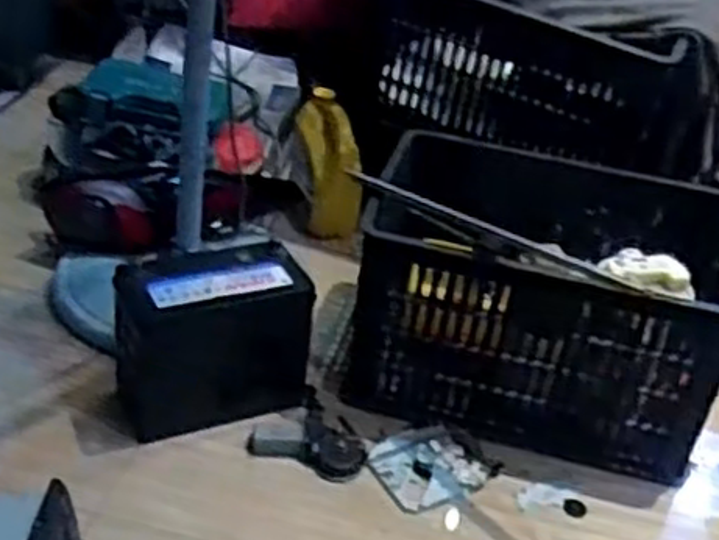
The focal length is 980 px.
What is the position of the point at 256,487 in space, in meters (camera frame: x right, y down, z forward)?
(-0.129, 0.273, 1.225)

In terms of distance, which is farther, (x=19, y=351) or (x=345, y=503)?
(x=19, y=351)

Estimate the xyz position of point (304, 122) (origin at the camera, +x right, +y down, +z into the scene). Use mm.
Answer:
(-103, -276, 1831)

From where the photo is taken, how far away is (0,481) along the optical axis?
3.973 feet

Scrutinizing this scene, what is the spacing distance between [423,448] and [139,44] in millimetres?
1224

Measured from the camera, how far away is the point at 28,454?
1244 millimetres

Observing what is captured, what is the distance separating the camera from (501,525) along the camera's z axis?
4.010 feet

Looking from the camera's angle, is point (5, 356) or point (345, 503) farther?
point (5, 356)

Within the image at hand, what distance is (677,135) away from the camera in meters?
1.694

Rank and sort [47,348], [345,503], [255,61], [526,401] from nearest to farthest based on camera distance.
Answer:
[345,503], [526,401], [47,348], [255,61]

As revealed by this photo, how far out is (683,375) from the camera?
125.6 cm

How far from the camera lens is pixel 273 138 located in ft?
6.157

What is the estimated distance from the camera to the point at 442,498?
1246 millimetres

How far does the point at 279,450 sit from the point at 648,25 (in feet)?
2.817

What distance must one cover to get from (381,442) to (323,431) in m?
0.080

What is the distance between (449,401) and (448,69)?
2.028 ft

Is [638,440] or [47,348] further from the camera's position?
[47,348]

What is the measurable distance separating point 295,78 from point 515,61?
0.616 m

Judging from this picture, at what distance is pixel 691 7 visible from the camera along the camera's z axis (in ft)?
5.063

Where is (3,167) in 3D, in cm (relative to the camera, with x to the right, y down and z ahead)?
(-70.3, -20.2, 191.9)

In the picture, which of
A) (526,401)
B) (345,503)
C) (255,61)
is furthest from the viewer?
(255,61)

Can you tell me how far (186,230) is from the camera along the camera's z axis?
1.567 metres

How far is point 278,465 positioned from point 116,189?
647 millimetres
